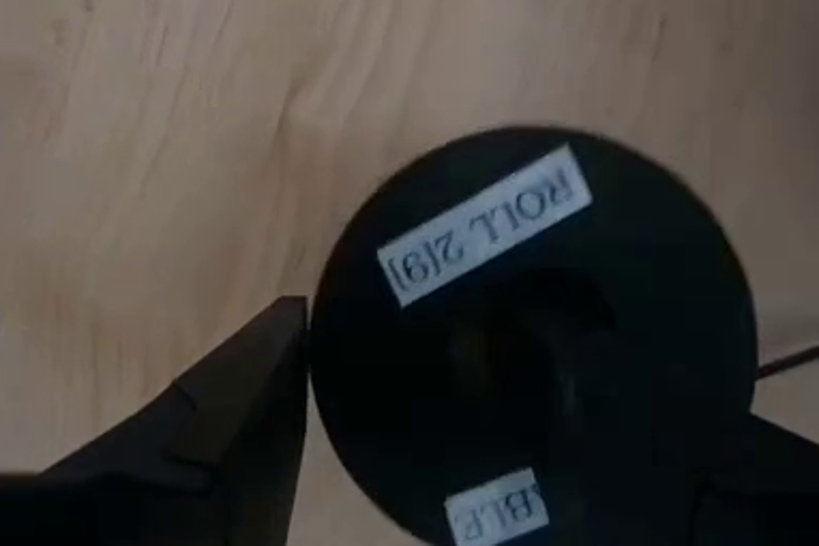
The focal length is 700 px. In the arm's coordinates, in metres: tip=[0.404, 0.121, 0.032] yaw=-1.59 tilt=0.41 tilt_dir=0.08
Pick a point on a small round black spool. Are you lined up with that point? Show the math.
Small round black spool: at (674, 390)
Where the gripper would land: (404, 308)
Gap right in the image: about 0.026 m
Gap up in the image: about -0.003 m
Image right, in the arm's axes = (cos(yaw), sin(yaw)) = (cos(-1.59), sin(-1.59)) = (-0.019, -1.000)
Image up, in the arm's axes = (-sin(yaw), cos(yaw)) = (1.000, -0.019)
Move = gap right * image right + gap up * image up = 0.026 * (-0.019, -1.000) + (-0.003) * (1.000, -0.019) = (-0.003, -0.026) m
New position = tip + move = (0.404, 0.121) + (-0.003, -0.026) = (0.401, 0.095) m
Distance to move = sqrt((-0.003)^2 + (-0.026)^2) = 0.026 m
Lined up (within 0.02 m)? 0.026 >= 0.02, so no
